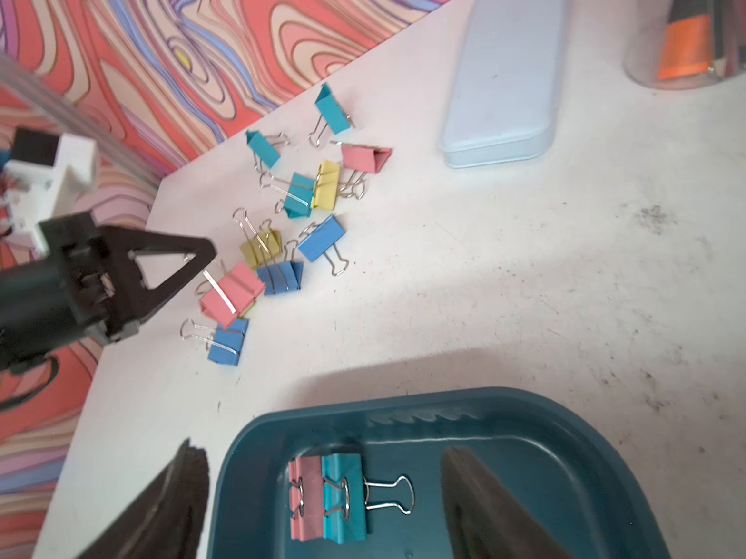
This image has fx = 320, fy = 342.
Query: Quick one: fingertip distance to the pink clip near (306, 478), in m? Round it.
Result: approx 0.18 metres
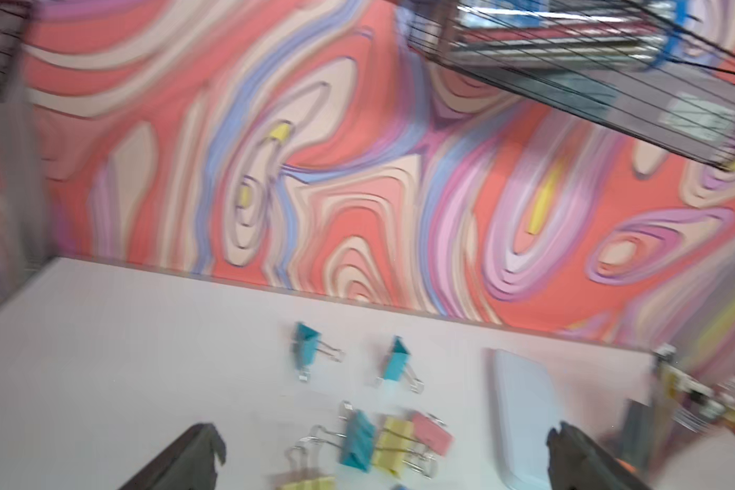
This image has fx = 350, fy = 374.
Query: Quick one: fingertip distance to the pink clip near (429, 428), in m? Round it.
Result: approx 0.37 metres
